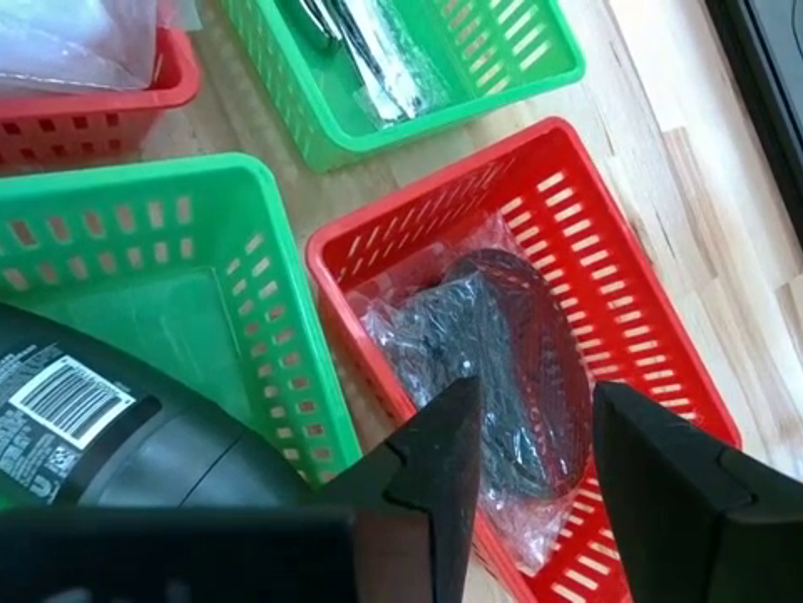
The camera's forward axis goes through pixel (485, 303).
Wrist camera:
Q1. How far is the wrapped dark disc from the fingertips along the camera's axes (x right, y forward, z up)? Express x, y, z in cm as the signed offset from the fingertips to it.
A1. -1.0, 7.4, 0.3

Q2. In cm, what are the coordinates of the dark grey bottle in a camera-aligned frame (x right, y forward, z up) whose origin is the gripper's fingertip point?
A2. -11.5, 2.0, -0.9

